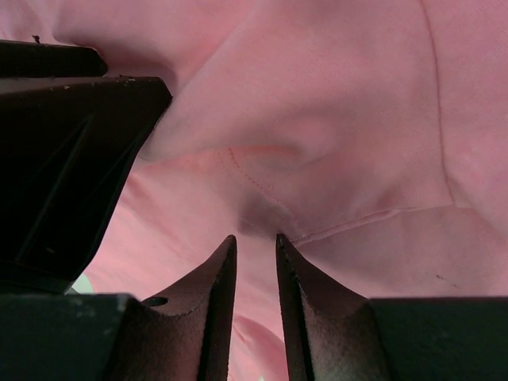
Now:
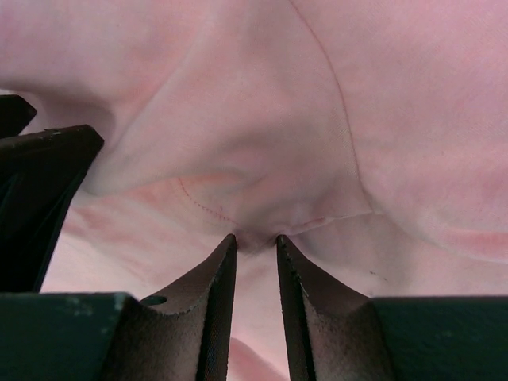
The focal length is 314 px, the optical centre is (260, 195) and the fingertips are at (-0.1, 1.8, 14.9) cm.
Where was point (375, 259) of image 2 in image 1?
[446, 261]
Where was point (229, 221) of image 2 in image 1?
[279, 202]
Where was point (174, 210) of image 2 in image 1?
[220, 183]
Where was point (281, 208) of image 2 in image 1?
[341, 193]
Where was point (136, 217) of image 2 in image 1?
[178, 187]
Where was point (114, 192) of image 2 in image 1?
[161, 159]
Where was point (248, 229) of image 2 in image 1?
[297, 215]
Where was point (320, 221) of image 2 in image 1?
[384, 213]
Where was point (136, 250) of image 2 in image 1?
[177, 224]
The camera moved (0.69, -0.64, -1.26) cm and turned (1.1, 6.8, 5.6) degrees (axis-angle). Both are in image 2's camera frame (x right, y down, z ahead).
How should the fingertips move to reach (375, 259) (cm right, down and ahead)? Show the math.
In image 1: (446, 261)
Lens distortion: small
Without the rotation = (446, 261) rotated by (-1.1, -6.8, -5.6) degrees = (405, 247)
Shift in x = 405 - 375 = 30 px
Pixels from centre = 405 - 260 = 145 px
Depth = (focal length · move right - pixels from centre · move ahead) / shift = (314 · 0.69 - 145 · (-1.26)) / 30 = (216.66 - (-182.7)) / 30 = 399.36 / 30 = 13.3 cm
Right of the camera = (x - centre x) · depth / focal length = (375 - 260) · 13.3 / 314 = 4.9 cm
Down from the camera = (y - centre y) · depth / focal length = (259 - 195) · 13.3 / 314 = 2.7 cm
Offset = (right, down, depth) - fingertips = (4.9, 2.7, 13.3) - (-0.1, 1.8, 14.9) = (5.0, 0.9, -1.6) cm
Would the fingertips close on that exact spot? no
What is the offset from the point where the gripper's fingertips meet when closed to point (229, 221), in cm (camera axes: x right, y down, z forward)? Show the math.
In image 1: (279, 202)
Lens distortion: small
Without the rotation = (279, 202) rotated by (-1.1, -6.8, -5.6) degrees = (243, 208)
Shift in x = 243 - 229 = 14 px
Pixels from centre = 243 - 260 = -17 px
Depth = (focal length · move right - pixels from centre · move ahead) / shift = (314 · 0.69 - (-17) · (-1.26)) / 14 = (216.66 - 21.42) / 14 = 195.24 / 14 = 13.9 cm
Right of the camera = (x - centre x) · depth / focal length = (229 - 260) · 13.9 / 314 = -1.4 cm
Down from the camera = (y - centre y) · depth / focal length = (221 - 195) · 13.9 / 314 = 1.2 cm
Offset = (right, down, depth) - fingertips = (-1.4, 1.2, 13.9) - (-0.1, 1.8, 14.9) = (-1.3, -0.6, -1.0) cm
Would the fingertips close on that exact spot? maybe
